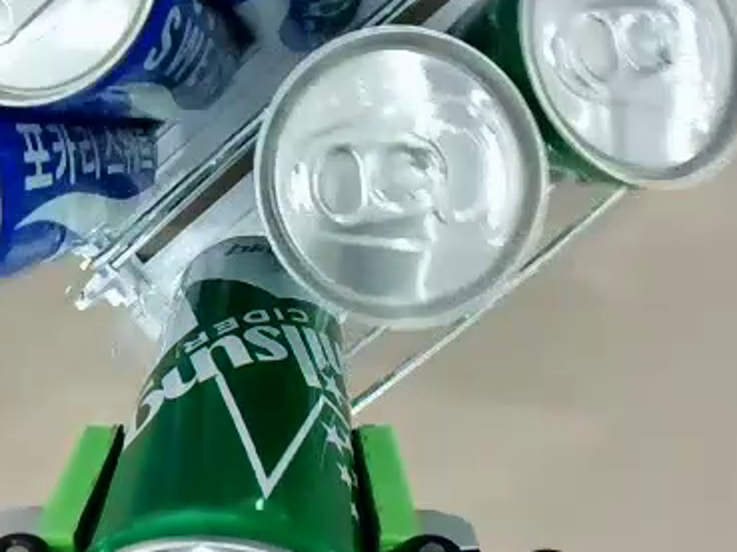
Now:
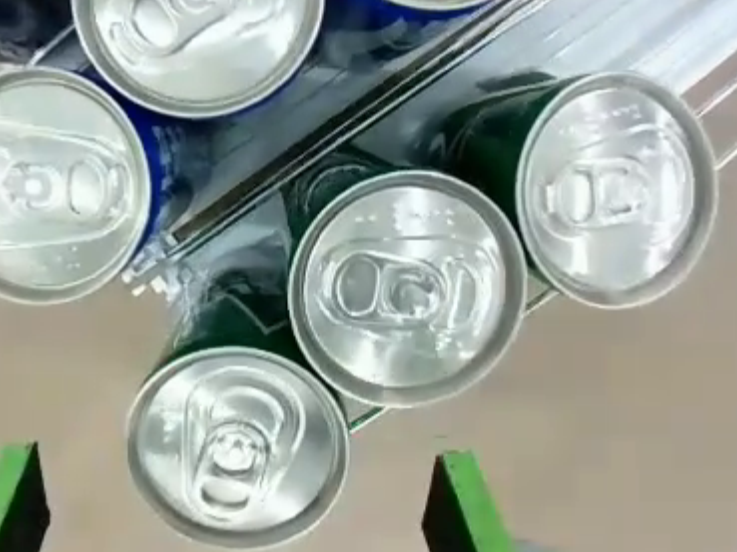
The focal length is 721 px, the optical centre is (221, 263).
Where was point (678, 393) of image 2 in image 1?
[695, 374]
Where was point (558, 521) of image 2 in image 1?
[572, 523]
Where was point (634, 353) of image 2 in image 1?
[640, 334]
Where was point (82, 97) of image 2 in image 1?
out of view
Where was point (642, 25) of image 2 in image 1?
out of view
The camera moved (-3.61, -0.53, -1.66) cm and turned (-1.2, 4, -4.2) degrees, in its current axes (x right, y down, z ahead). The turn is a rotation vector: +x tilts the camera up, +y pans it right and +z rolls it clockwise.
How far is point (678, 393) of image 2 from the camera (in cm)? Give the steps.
Same point in image 1: (695, 374)
Lens distortion: too large to triangulate
Depth by eye ≈ 28.5 cm
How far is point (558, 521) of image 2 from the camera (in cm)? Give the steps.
Same point in image 1: (572, 523)
Lens distortion: too large to triangulate
Depth by eye ≈ 30.2 cm
